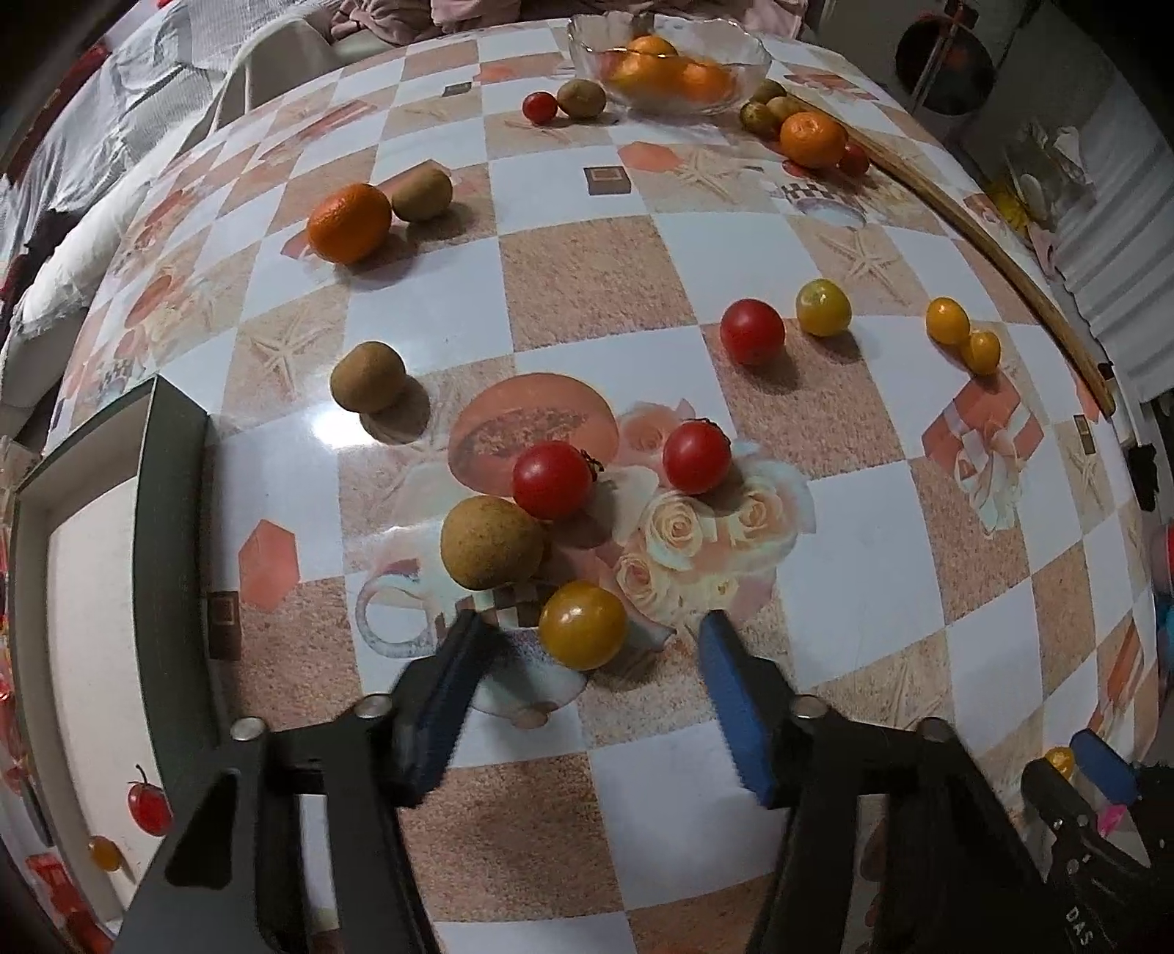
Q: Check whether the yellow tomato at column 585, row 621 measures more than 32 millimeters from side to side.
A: no
